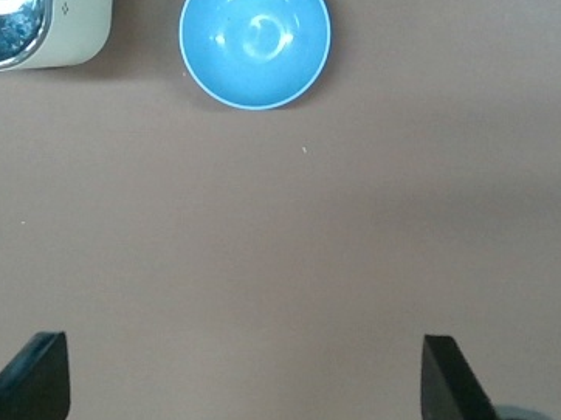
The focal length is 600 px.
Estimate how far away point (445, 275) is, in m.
0.622
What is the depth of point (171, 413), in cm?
64.5
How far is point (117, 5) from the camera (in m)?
0.585
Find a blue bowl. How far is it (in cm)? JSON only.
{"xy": [254, 17], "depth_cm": 56.7}
